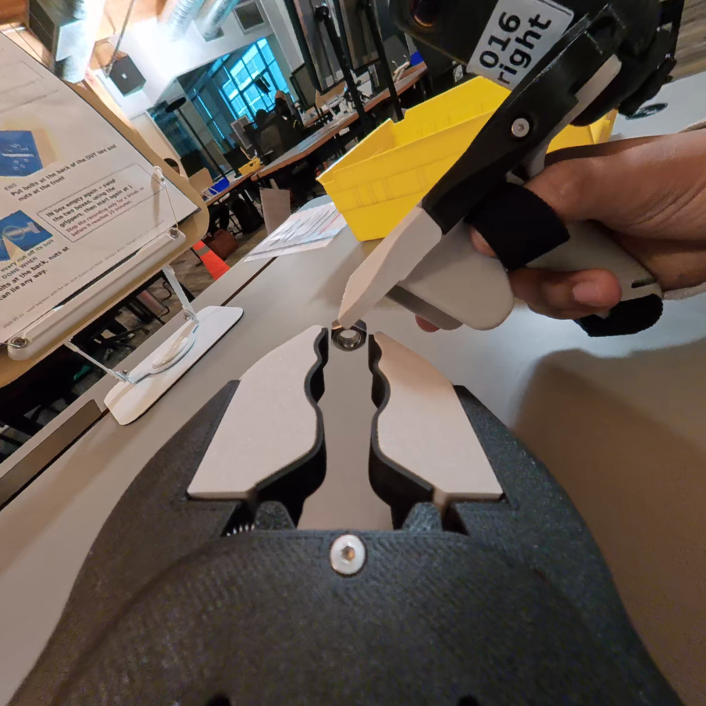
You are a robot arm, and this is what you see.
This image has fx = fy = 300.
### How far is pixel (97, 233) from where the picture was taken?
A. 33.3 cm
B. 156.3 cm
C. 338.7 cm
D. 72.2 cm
A

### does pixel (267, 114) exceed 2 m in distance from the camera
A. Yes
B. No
A

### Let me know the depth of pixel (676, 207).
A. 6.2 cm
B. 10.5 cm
B

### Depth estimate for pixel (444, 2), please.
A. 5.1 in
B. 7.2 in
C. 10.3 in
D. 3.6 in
A

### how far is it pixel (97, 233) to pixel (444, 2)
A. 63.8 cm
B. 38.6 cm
B

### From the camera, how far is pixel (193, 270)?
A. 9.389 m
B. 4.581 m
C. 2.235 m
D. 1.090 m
B

